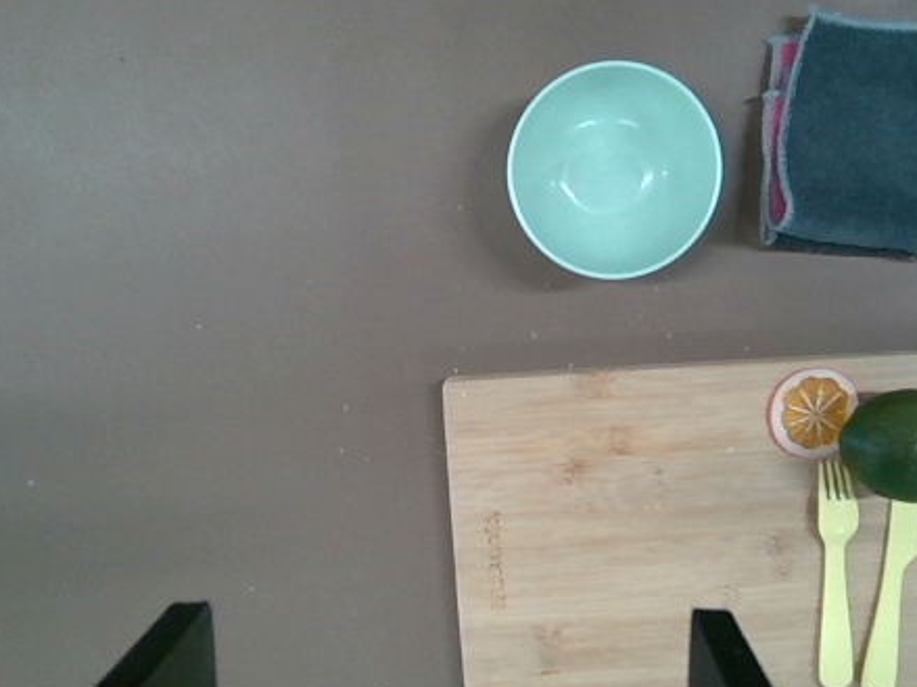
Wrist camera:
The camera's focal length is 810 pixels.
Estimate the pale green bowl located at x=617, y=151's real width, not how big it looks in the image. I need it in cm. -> 11.8 centimetres
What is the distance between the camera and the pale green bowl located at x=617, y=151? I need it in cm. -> 48.7 centimetres
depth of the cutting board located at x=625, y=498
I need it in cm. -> 51.8 centimetres
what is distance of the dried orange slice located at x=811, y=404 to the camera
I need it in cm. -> 50.6 centimetres
